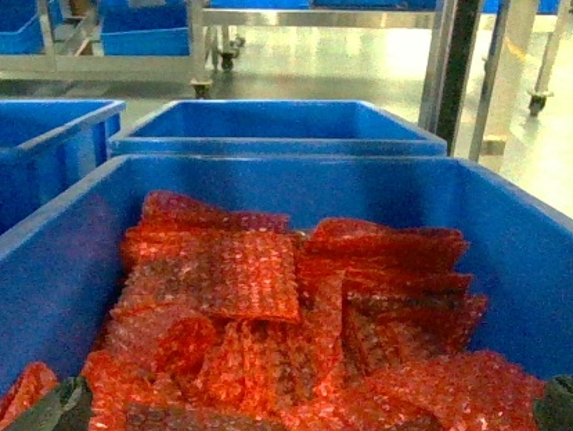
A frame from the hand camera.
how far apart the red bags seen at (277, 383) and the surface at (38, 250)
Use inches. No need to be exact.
7 inches
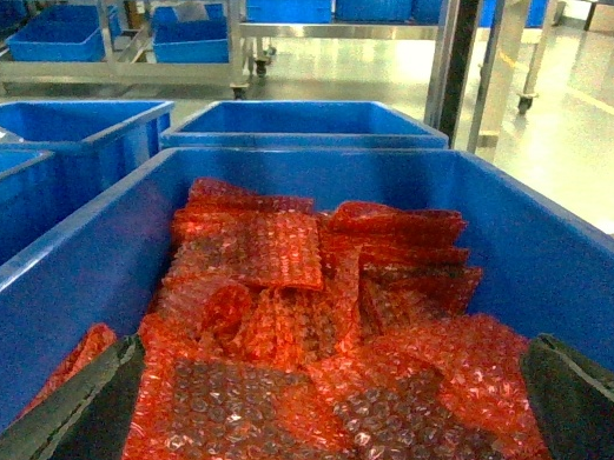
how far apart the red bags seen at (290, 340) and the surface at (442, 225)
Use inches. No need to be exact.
9 inches
